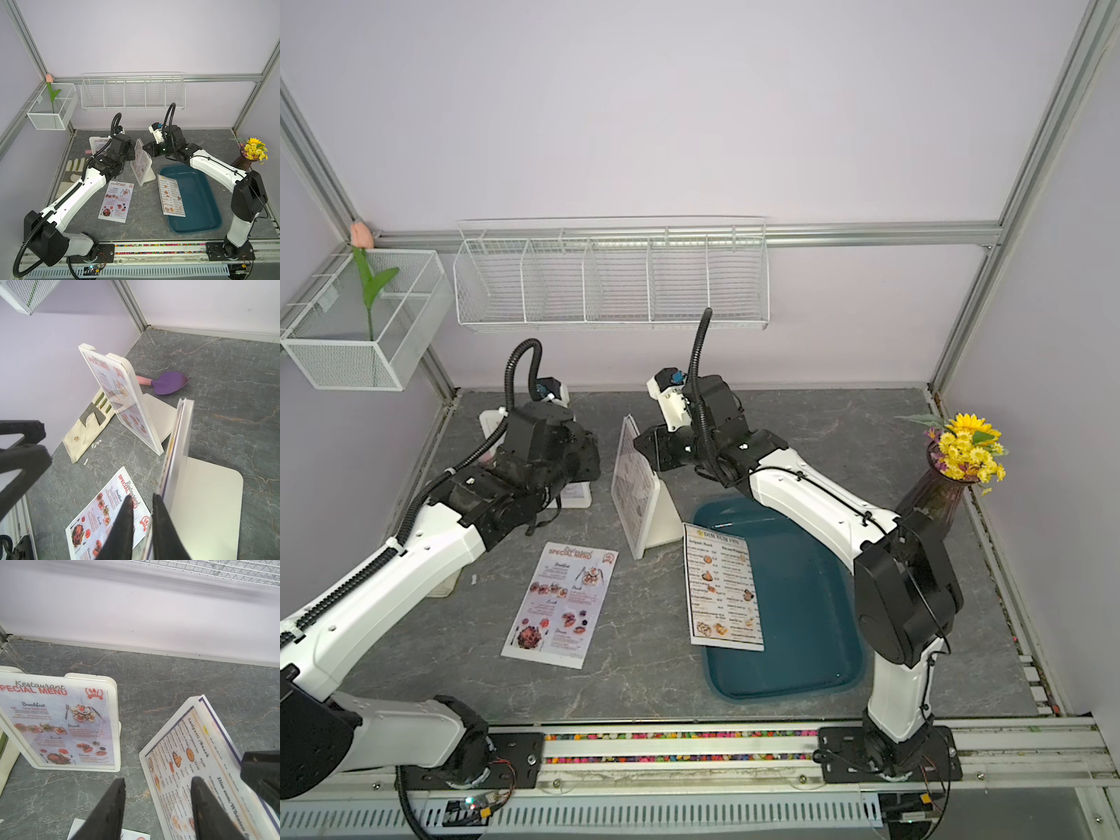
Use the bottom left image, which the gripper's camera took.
Operator: how far away is the SPECIAL MENU sheet @ (50, 725) from the camera in this shot
(in centimeters) Tell me briefly.
Robot: About 22.7 centimeters from the camera.
Operator: The SPECIAL MENU sheet @ (50, 725) — left of the gripper or not?
Robot: Yes
